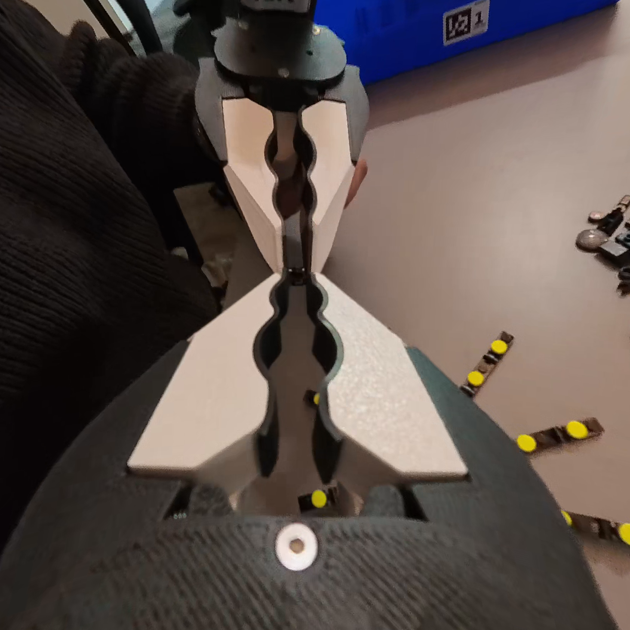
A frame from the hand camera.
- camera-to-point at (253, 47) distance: 18.3 centimeters.
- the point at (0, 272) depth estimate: 16.6 centimeters.
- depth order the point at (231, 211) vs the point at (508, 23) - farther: The point at (231, 211).
